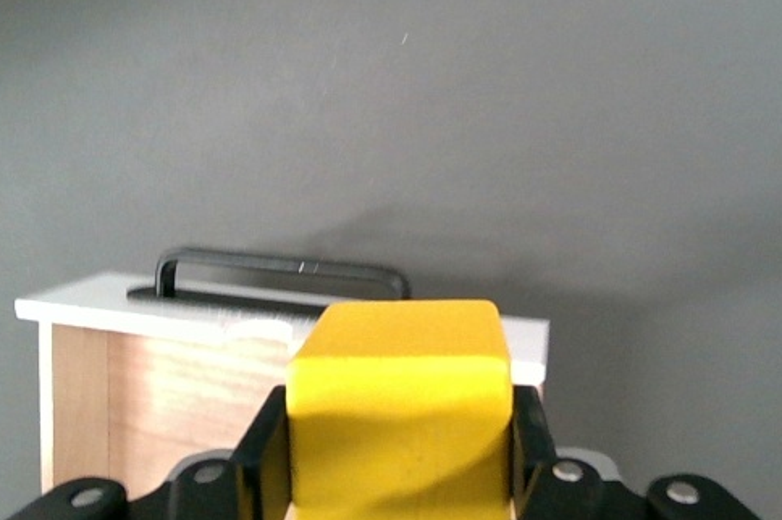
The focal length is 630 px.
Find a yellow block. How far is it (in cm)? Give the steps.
Location: (398, 393)
Edge pixels: (290, 433), (508, 433)
Apparent span = 508 - 290 = 218 px
Real span ~ 4.8 cm
Depth = focal length * real span / apparent span = 630 * 4.8 / 218 = 13.9 cm
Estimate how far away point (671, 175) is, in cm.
45.8
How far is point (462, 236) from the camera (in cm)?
49.4
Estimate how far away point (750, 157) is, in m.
0.446
